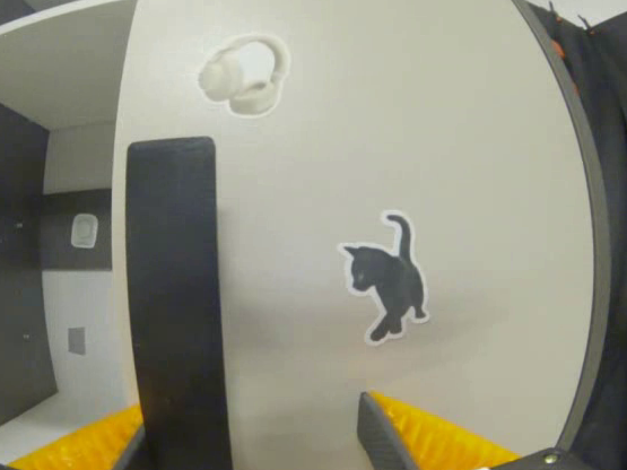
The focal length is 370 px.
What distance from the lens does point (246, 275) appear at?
0.140m

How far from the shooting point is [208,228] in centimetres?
10.7

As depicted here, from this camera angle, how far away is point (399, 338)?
0.483 feet

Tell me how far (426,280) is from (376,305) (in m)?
0.026

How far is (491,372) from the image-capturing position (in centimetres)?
15.3

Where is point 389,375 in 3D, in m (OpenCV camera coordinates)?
(0.035, 0.069, 0.145)

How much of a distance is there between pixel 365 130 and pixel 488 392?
6.13 inches

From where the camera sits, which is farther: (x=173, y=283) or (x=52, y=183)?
(x=52, y=183)

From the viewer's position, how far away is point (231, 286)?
0.455ft

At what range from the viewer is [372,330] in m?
0.146

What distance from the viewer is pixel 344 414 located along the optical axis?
14.1 cm

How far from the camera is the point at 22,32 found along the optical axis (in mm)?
185

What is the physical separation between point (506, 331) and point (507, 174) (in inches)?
3.44

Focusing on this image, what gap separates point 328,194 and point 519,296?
0.366 ft

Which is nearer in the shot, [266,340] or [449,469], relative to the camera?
[449,469]

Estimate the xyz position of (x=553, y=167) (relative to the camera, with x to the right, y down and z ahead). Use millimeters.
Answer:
(138, -44, 169)

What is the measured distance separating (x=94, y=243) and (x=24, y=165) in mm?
159

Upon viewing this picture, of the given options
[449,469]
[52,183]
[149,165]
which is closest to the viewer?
[449,469]

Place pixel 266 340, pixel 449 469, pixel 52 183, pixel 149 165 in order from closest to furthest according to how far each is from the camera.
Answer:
1. pixel 449 469
2. pixel 149 165
3. pixel 266 340
4. pixel 52 183

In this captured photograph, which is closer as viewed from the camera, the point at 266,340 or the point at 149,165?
the point at 149,165

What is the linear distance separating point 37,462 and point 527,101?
28.6 cm

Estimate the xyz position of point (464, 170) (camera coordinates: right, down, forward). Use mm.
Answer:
(72, -35, 158)

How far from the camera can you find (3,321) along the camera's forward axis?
28.7 centimetres
